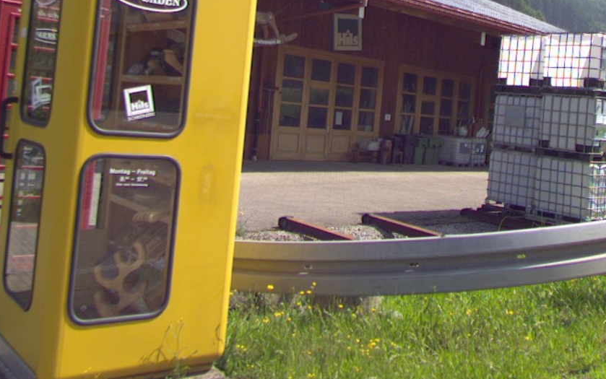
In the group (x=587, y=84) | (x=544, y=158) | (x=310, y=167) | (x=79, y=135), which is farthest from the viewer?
(x=310, y=167)

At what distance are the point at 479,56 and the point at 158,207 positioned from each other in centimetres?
2054

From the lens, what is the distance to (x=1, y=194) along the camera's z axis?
5.68 m

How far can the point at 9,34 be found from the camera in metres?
5.68

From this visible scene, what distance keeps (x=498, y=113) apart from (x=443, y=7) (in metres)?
7.43

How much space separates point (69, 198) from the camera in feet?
17.8

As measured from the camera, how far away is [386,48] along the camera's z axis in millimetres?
25689

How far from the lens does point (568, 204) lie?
527 inches

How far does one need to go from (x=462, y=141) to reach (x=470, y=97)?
319 centimetres

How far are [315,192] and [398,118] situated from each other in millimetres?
11097

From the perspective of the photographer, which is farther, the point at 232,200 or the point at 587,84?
the point at 232,200

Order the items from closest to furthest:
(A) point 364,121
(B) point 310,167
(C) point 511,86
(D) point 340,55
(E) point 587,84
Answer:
(E) point 587,84 → (C) point 511,86 → (B) point 310,167 → (D) point 340,55 → (A) point 364,121

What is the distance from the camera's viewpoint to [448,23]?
24.0m

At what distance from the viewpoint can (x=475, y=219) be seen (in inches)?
586

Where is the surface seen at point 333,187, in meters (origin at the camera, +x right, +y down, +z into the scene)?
(0.77, -0.06, 17.57)

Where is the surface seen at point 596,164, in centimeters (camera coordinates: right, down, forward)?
(540, -44, 1302)

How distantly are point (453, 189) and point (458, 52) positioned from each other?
10.8m

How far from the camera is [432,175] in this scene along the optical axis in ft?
74.7

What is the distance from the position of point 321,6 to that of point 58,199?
18.9 metres

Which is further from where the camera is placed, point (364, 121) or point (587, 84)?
point (364, 121)

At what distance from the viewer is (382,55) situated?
1009 inches

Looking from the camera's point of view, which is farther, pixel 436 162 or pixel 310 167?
pixel 436 162

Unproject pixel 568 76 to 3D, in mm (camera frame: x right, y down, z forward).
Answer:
(5049, -2032, 13257)
